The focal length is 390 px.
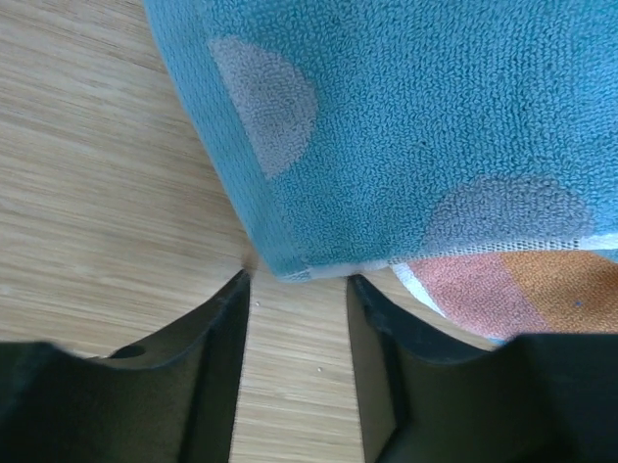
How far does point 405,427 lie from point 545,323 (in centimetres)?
12.9

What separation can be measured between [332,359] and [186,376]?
13.0 centimetres

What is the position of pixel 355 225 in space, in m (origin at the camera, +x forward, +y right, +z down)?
(0.126, 0.015, -0.002)

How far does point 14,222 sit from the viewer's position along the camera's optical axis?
5.18 inches

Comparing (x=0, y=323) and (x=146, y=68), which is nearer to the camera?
(x=146, y=68)

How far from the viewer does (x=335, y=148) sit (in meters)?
0.11

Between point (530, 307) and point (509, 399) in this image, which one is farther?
point (530, 307)

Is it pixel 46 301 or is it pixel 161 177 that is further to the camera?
pixel 46 301

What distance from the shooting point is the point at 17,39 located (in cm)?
10.1

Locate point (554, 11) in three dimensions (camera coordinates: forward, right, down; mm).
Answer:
(93, 60, -54)

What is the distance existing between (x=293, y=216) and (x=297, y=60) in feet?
0.16

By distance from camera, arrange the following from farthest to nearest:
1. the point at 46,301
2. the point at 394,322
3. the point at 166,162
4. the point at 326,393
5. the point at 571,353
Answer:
the point at 326,393 > the point at 46,301 > the point at 166,162 > the point at 394,322 > the point at 571,353

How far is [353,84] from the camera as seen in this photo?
0.10 m

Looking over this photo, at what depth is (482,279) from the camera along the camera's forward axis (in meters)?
0.16

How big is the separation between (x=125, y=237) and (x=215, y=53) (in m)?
0.07

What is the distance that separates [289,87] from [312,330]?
106mm

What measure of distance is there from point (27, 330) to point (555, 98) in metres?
0.21

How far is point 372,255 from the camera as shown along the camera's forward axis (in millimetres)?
131

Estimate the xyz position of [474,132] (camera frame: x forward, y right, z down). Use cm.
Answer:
(10.6, 4.6, -2.7)

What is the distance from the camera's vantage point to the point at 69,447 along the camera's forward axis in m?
0.04

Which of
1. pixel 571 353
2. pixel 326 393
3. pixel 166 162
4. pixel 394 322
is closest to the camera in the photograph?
pixel 571 353

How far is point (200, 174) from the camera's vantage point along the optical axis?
0.12 meters

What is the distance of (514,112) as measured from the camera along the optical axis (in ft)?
0.34
